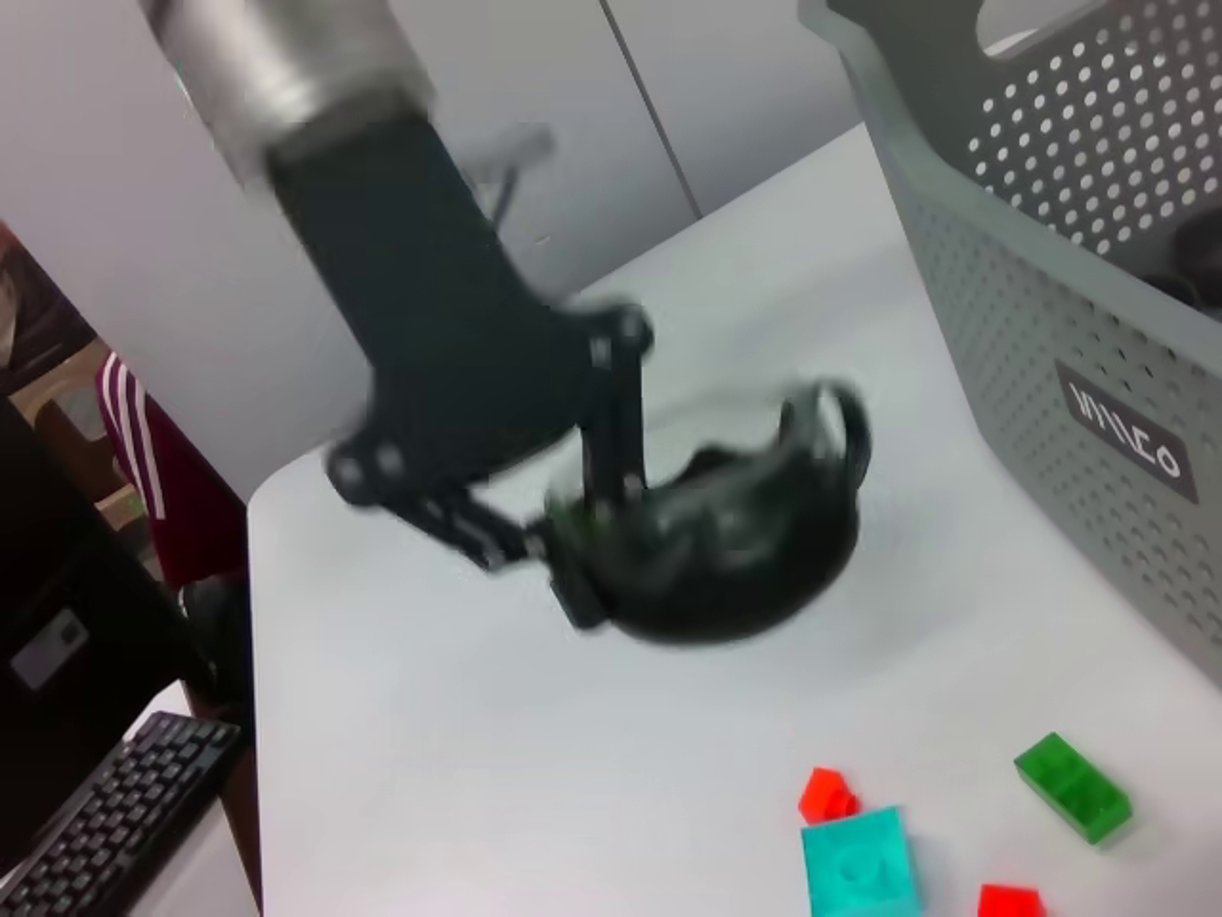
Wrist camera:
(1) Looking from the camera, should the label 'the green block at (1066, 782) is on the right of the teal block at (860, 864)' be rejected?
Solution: no
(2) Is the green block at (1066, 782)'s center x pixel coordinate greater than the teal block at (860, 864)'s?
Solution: yes
